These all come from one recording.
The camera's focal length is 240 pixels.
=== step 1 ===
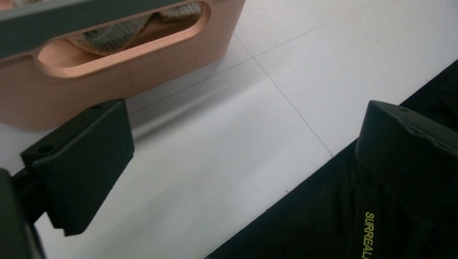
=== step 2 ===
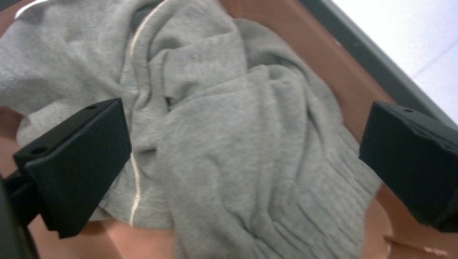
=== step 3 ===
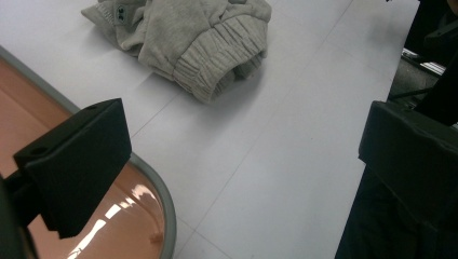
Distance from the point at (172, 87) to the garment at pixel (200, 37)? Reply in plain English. It comes to 6.6 cm.
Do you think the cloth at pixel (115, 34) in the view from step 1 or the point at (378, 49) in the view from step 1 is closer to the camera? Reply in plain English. The cloth at pixel (115, 34) in the view from step 1 is nearer.
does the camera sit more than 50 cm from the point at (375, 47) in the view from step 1 no
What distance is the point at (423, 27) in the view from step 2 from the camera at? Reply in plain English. Close to 21.2 cm.
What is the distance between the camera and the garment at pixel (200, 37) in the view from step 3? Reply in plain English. Approximately 20.0 cm.
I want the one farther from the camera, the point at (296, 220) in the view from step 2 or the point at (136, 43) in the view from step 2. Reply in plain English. The point at (136, 43) in the view from step 2.
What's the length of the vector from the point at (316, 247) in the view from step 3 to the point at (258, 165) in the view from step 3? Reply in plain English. Looks like 8.4 cm.
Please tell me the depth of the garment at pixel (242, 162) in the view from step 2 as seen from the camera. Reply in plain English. Looks like 12.8 cm.
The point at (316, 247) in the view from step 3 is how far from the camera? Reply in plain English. It's roughly 19.5 cm from the lens.
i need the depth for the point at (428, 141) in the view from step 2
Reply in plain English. Depth: 6.3 cm.
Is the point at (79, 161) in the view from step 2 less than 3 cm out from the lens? no
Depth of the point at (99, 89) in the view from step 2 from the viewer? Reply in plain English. Roughly 14.8 cm from the viewpoint.
